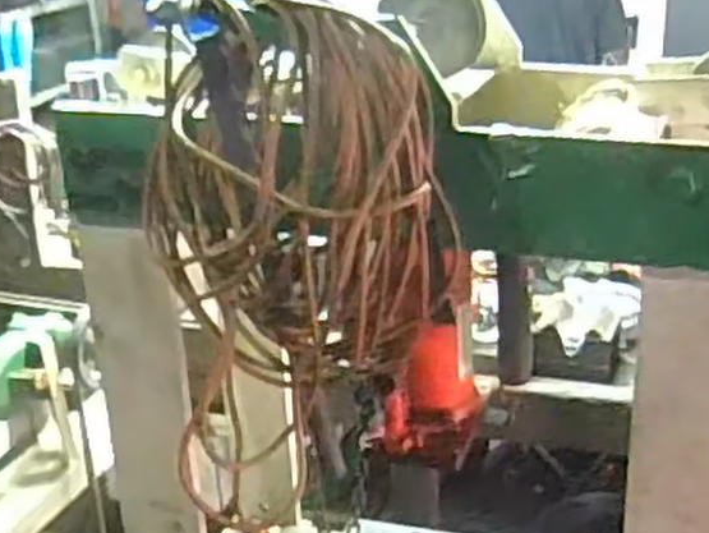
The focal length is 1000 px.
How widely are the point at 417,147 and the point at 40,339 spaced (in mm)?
825

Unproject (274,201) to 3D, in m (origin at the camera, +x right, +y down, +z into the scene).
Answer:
(-0.068, -0.056, 0.860)

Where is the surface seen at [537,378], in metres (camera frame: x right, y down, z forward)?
(0.290, 0.178, 1.572)

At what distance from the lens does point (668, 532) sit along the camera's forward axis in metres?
1.06

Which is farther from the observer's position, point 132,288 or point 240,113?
point 132,288

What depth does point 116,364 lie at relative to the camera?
121.4 cm

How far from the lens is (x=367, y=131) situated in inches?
33.67

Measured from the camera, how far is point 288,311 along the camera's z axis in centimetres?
100.8

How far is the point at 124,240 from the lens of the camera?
3.782ft

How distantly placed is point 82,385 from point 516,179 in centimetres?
82.7

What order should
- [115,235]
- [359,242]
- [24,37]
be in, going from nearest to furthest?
[359,242] → [115,235] → [24,37]

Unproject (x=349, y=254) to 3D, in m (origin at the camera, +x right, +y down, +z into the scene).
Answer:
(-0.004, -0.010, 0.867)

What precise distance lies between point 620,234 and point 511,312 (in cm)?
27.2

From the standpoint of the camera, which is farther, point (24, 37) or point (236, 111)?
point (24, 37)

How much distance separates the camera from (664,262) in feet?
3.17

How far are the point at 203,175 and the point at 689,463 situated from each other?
582mm

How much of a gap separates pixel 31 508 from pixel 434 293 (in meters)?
0.84

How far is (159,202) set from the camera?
40.85 inches

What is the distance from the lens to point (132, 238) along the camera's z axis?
114.9 centimetres

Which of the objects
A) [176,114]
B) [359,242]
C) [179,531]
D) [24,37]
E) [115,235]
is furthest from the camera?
[24,37]

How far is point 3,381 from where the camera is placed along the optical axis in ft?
4.67

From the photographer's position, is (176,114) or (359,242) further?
(176,114)

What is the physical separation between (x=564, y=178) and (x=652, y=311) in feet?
0.53
